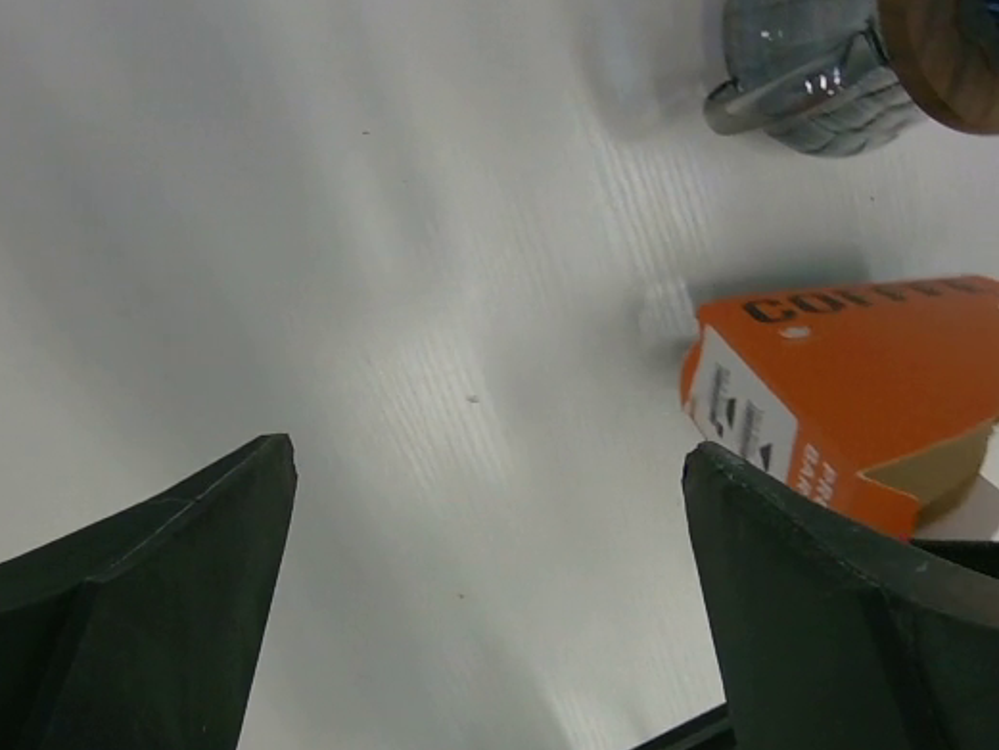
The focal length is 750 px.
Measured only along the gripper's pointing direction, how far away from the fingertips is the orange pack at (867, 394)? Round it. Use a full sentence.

Looking down the gripper's axis, the fingertips are behind the orange pack at (867, 394) by 7 cm.

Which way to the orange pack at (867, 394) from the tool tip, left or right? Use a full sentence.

Measured against the claw, the orange pack at (867, 394) lies right.

